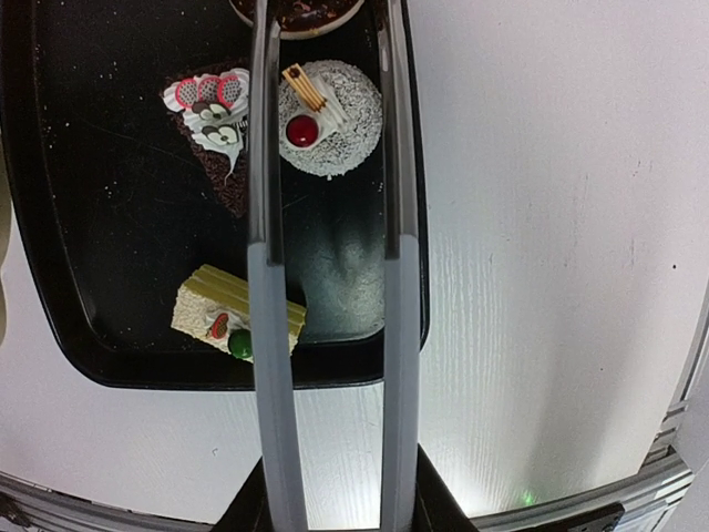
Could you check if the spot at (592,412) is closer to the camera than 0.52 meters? Yep
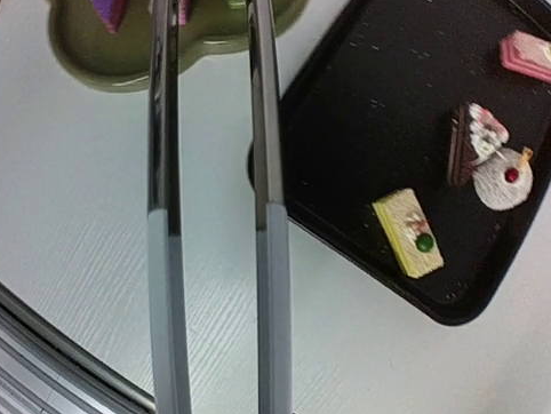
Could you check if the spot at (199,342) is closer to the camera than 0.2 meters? Nope
